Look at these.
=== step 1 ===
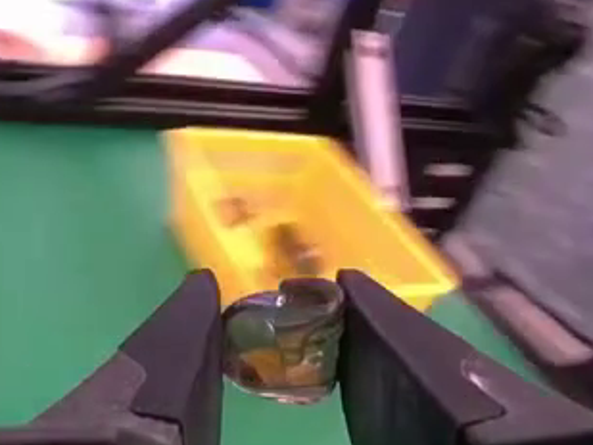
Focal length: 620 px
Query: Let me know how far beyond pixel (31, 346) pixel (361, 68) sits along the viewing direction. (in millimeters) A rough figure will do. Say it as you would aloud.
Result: two hundred twenty-three millimetres
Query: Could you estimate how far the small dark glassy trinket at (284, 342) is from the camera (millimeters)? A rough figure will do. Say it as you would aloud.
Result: ninety-three millimetres
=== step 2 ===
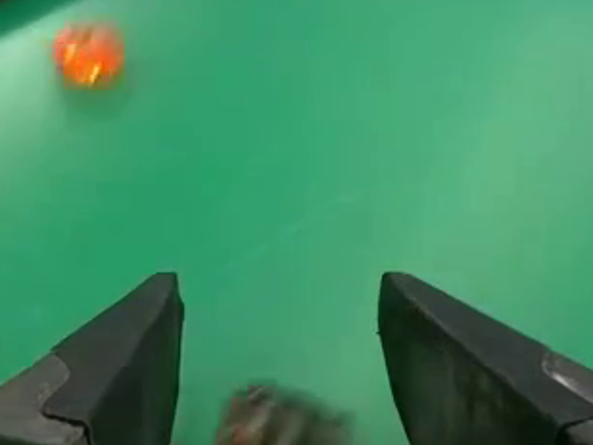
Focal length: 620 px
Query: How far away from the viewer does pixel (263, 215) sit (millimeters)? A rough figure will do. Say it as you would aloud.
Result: one hundred seventy-seven millimetres
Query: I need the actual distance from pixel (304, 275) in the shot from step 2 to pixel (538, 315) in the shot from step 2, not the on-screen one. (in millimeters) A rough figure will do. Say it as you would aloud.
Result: fifty-seven millimetres
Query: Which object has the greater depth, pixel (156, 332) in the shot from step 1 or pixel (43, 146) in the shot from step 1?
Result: pixel (43, 146) in the shot from step 1
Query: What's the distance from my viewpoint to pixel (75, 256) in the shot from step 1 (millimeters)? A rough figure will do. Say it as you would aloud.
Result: three hundred thirty-nine millimetres
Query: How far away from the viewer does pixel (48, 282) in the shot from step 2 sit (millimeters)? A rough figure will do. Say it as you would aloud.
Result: one hundred fifty millimetres
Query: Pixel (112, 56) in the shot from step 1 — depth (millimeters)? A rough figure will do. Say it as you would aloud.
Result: four hundred fifty-one millimetres
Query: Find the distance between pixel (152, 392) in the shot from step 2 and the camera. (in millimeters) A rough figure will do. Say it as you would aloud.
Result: eighty-two millimetres
